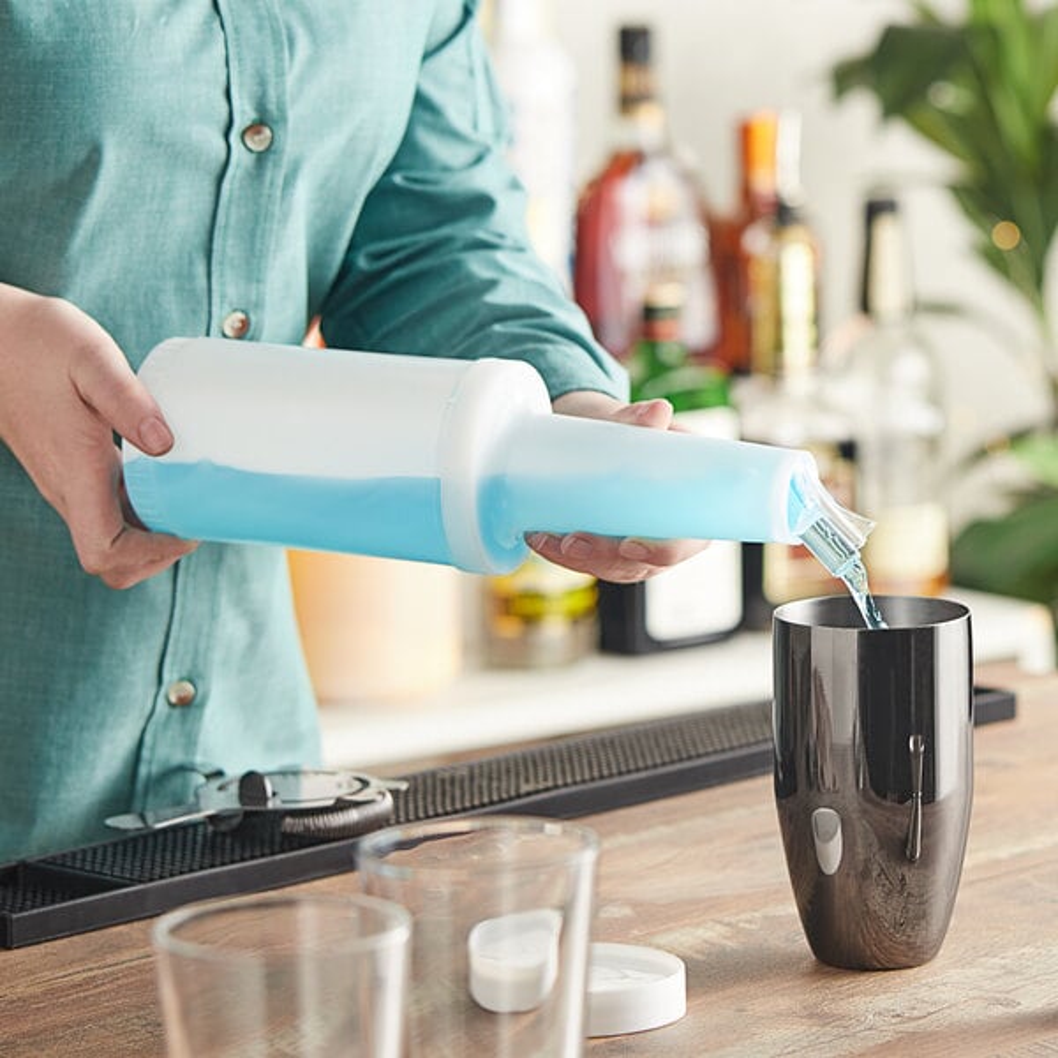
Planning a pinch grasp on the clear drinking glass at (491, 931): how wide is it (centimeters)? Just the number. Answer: 9
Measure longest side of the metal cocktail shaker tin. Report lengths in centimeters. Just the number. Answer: 16
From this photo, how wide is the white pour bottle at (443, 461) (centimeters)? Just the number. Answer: 9
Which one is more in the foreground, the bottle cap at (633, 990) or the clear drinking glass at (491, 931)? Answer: clear drinking glass
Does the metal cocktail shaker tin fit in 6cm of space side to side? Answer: no
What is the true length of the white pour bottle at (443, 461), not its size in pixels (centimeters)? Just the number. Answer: 34
